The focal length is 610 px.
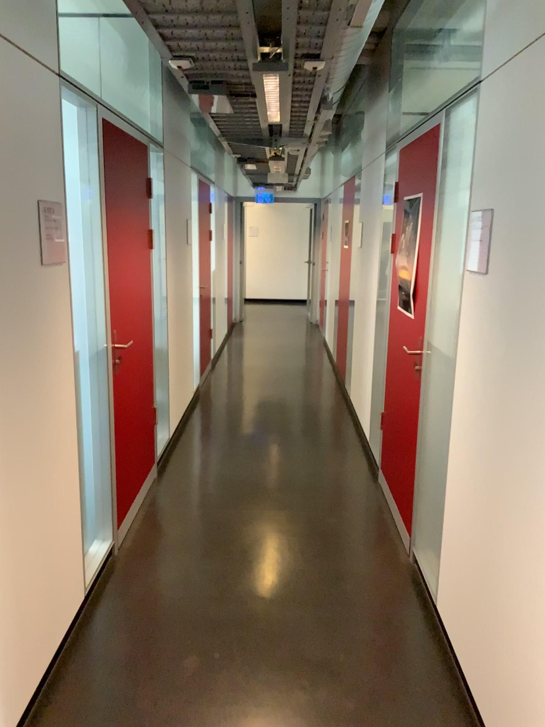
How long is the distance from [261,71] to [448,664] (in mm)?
2528

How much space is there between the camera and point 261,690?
218 centimetres

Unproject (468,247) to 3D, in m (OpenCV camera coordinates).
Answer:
(0.70, -0.39, 2.16)

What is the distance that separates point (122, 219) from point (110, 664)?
79.3 inches

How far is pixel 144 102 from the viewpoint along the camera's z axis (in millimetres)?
3754

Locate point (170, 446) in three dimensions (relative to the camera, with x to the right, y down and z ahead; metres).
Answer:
(-0.75, 0.67, 4.53)

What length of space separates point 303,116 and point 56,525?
100 inches

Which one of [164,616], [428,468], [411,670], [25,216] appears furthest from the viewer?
[428,468]

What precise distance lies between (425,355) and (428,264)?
0.44m

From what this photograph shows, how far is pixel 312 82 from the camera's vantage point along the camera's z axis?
294 centimetres

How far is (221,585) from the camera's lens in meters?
2.82

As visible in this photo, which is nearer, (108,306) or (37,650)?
(37,650)

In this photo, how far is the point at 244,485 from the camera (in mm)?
3914

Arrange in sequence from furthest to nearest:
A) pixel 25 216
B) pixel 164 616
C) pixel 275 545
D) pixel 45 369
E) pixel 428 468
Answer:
pixel 275 545, pixel 428 468, pixel 164 616, pixel 45 369, pixel 25 216

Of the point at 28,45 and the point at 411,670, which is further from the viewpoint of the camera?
the point at 411,670

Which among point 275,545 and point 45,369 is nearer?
point 45,369

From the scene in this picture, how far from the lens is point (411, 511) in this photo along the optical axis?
3.09m

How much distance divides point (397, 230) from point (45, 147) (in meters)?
1.91

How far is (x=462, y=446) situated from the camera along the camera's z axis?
7.34ft

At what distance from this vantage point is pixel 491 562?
191 cm

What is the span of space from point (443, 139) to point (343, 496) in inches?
84.2

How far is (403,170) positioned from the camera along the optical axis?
10.5ft

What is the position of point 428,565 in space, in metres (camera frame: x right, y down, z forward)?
(0.72, 0.97, 2.80)
